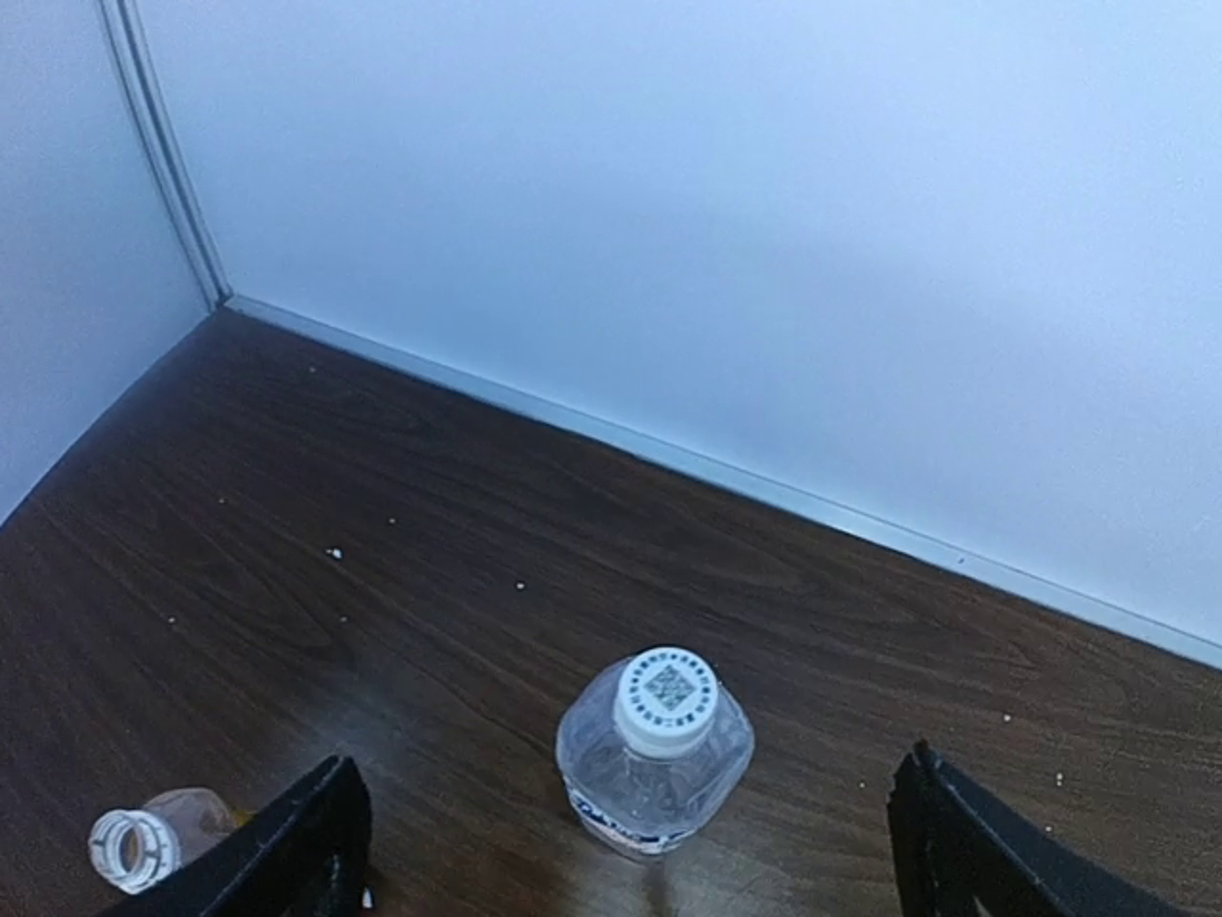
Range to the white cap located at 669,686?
179 millimeters from the camera.
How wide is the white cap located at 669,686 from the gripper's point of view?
About 28 millimeters, judging by the image.
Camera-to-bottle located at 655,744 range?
The camera is 177 millimeters from the bottle located at 655,744.
